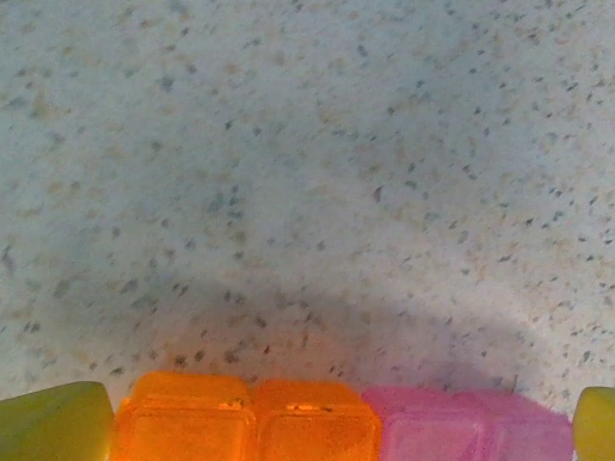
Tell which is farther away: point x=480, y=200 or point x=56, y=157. point x=480, y=200
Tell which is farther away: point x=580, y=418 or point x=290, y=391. point x=290, y=391
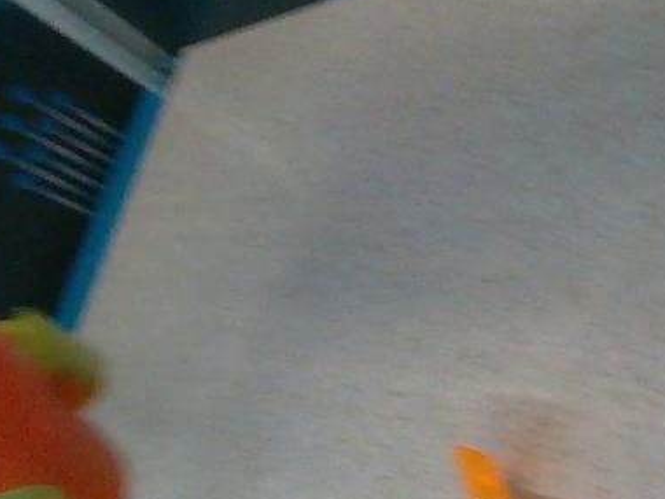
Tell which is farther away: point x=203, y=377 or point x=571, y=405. point x=203, y=377
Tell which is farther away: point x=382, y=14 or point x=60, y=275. point x=60, y=275
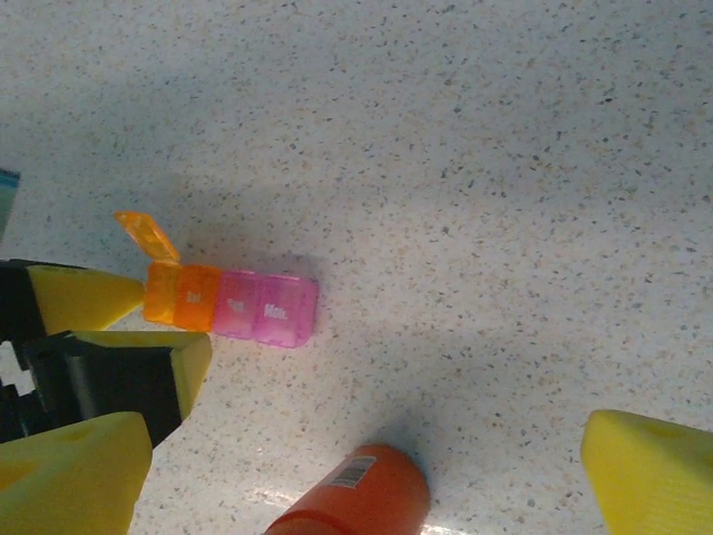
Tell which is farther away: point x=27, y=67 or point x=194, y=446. point x=27, y=67
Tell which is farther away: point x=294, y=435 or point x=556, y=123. point x=294, y=435
